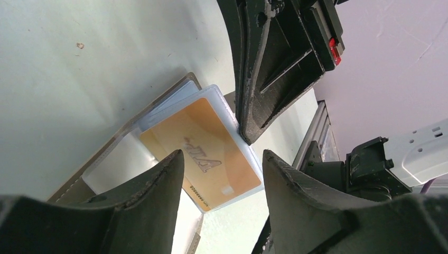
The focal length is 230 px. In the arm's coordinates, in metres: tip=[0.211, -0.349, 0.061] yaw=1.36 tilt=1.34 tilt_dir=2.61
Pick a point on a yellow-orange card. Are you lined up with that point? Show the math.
Yellow-orange card: pixel (195, 132)
Spot straight below the gripper: (198, 158)
Gap right in the image ~ -0.011 m
Gap up in the image ~ 0.016 m
Image right, in the arm's axes = (cos(yaw), sin(yaw)) = (cos(1.36), sin(1.36)) = (0.209, 0.978)
Image up, in the arm's axes = (-sin(yaw), cos(yaw)) = (-0.978, 0.209)
Move = gap right * image right + gap up * image up = -0.011 * (0.209, 0.978) + 0.016 * (-0.978, 0.209) = (-0.018, -0.007) m
New position = tip + move = (0.211, -0.349) + (-0.018, -0.007) = (0.193, -0.356) m
Distance to move = sqrt((-0.018)**2 + (-0.007)**2) = 0.019 m
Lined up (within 0.02 m)? 0.019 < 0.02, so yes
